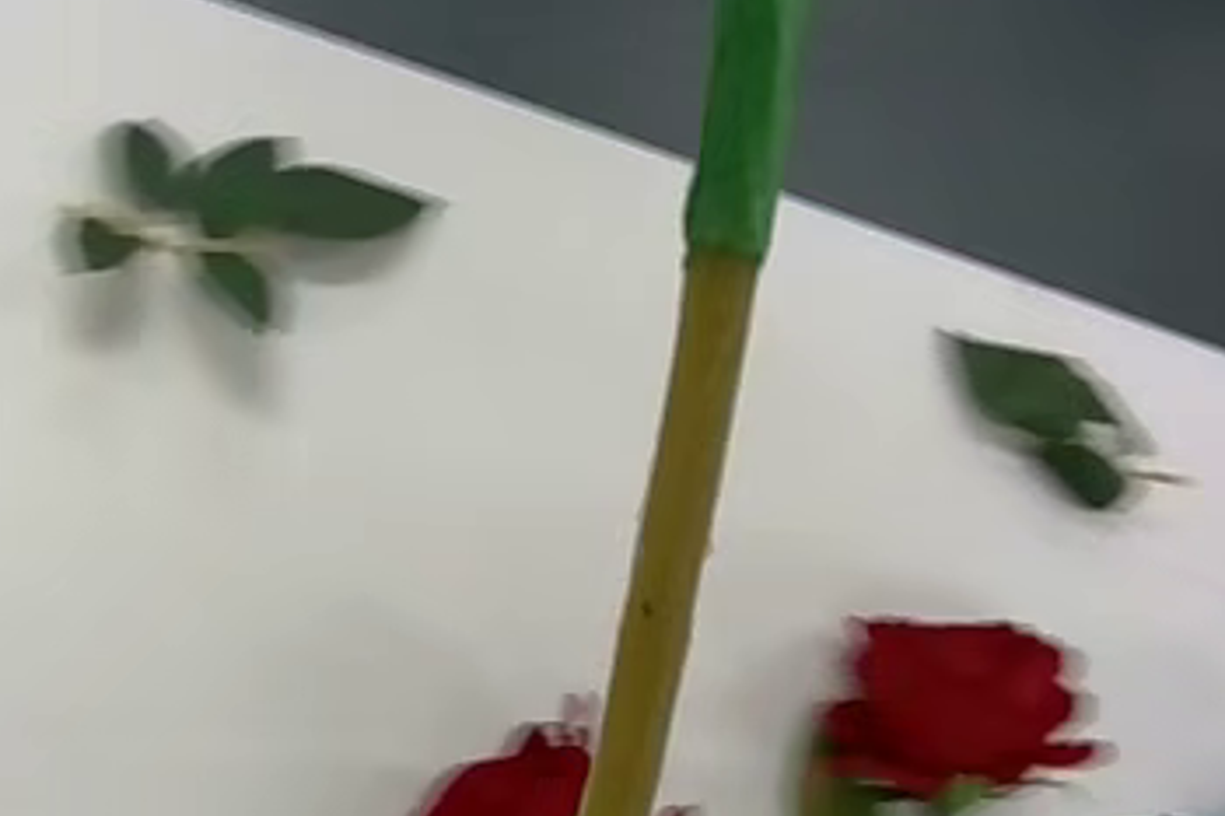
Tell me how long the red rose @ (925, 712) is, end to end. Roughly is fine. Answer in a sentence.
Answer:
End to end, the red rose @ (925, 712) spans about 8 cm.
How wide is the red rose @ (925, 712) from the gripper's point of view? Roughly is fine. Answer in a sentence.
Answer:
The estimated width of the red rose @ (925, 712) is 5 cm.
From the camera, how far is the red rose @ (925, 712)? Roughly is fine. Answer in a sentence.
Answer:
Looking through the camera, the red rose @ (925, 712) is about 46 cm away.
